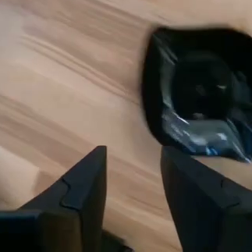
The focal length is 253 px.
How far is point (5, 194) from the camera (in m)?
0.268
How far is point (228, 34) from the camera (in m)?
0.172
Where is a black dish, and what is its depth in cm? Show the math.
Position in the image: (206, 92)
Opposite edges: (198, 155), (214, 28)
Apparent size = √((214 − 198)² + (155 − 28)²) = 128 px
Actual size ≈ 9.0 cm
Distance from the camera = focal length × actual size ÷ apparent size = 253 × 9.0 ÷ 128 = 17.8 cm
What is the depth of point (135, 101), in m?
0.210
